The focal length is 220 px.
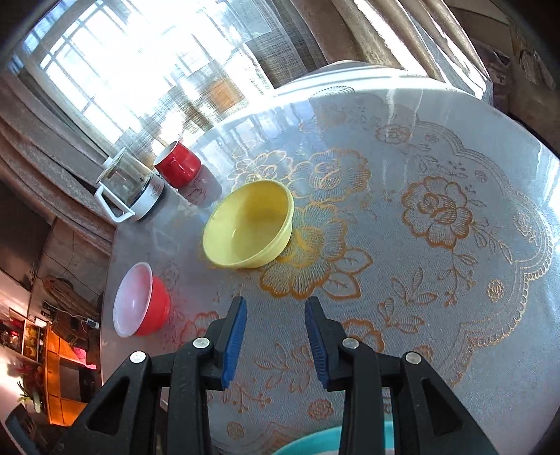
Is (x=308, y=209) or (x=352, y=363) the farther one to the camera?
(x=308, y=209)

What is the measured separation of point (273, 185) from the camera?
0.236m

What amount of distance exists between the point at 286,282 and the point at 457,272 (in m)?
0.170

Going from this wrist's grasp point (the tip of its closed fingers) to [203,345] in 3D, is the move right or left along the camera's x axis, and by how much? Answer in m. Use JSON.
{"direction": "left", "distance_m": 0.029}

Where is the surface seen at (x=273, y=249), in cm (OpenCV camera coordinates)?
(-0.1, 0.5, 20.4)

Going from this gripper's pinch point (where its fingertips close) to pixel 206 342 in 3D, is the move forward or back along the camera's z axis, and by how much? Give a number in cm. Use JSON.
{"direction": "back", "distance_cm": 5.3}

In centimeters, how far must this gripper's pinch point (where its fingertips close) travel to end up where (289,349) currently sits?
7.8

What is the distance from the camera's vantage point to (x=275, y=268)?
230 mm

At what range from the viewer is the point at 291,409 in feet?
0.482

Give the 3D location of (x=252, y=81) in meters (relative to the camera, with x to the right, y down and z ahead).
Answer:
(-0.096, -0.671, 0.699)

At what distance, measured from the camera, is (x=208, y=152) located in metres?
0.481

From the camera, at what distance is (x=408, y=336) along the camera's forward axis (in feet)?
0.452

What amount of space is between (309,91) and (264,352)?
557 mm

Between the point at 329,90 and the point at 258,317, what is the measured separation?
1.628 feet

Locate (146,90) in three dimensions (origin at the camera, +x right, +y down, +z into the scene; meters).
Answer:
(-0.539, -0.641, 0.601)

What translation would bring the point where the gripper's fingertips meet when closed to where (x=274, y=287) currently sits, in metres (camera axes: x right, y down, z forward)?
(-0.002, 0.008, 0.089)

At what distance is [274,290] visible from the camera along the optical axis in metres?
0.217

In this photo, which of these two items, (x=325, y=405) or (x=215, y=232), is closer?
(x=325, y=405)

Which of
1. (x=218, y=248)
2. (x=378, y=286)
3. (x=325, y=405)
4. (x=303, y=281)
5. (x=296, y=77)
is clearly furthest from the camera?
(x=296, y=77)

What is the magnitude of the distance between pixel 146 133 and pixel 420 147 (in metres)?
0.938

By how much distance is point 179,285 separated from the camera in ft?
0.948

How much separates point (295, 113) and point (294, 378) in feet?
1.502

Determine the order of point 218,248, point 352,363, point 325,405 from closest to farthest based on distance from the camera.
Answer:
1. point 352,363
2. point 325,405
3. point 218,248

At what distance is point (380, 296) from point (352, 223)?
0.083 m

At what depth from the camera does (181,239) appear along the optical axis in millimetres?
342

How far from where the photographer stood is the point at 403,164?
218mm

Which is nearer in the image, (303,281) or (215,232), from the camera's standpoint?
(303,281)
